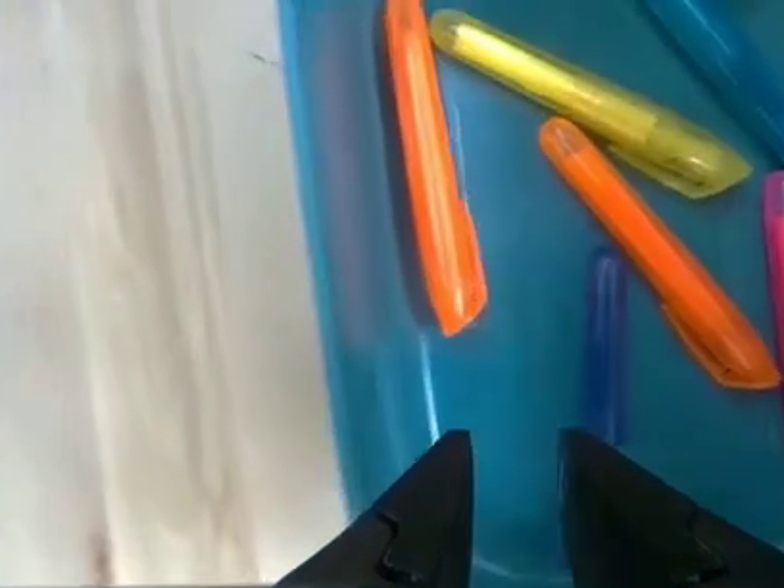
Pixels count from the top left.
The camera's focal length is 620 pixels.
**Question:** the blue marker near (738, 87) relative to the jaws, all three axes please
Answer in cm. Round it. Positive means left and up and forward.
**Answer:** -6, 6, 8

